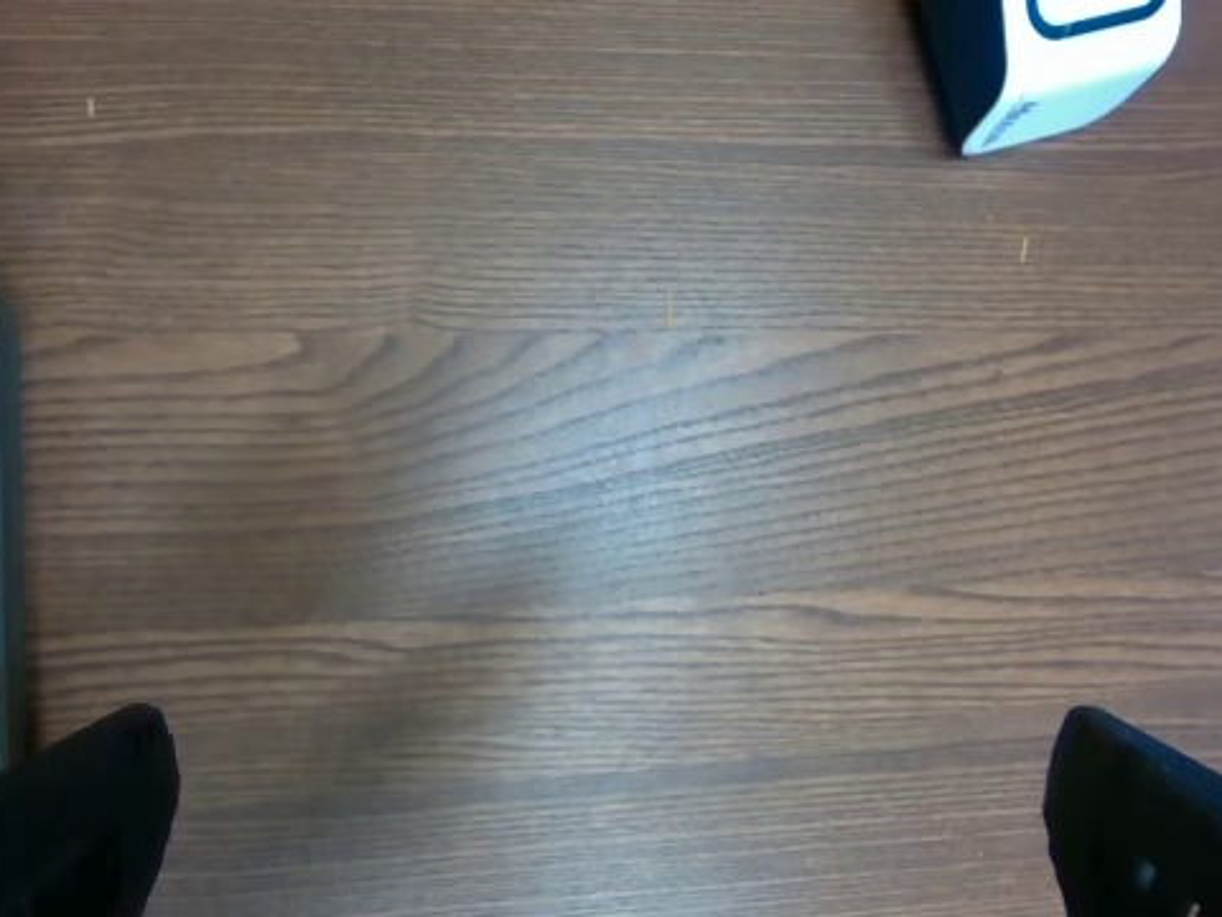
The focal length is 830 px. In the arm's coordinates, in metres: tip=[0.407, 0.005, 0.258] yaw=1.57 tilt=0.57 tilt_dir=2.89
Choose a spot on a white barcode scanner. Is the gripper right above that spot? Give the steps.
White barcode scanner: pixel (1039, 62)
Where the gripper would land: (498, 598)
Error right in the picture ≈ 0.219 m
Error up in the picture ≈ 0.230 m
Picture right, in the arm's axes = (cos(yaw), sin(yaw)) = (cos(1.57), sin(1.57)) = (0.001, 1.000)
Picture up, in the arm's axes = (-sin(yaw), cos(yaw)) = (-1.000, 0.001)
Move = error right × picture right + error up × picture up = 0.219 × (0.001, 1.000) + 0.230 × (-1.000, 0.001) = (-0.230, 0.219) m
New position = tip + move = (0.407, 0.005) + (-0.230, 0.219) = (0.177, 0.224) m
Distance to move = √((-0.230)² + 0.219²) = 0.318 m
Lined up (within 0.02 m)? 0.318 ≥ 0.02, so no
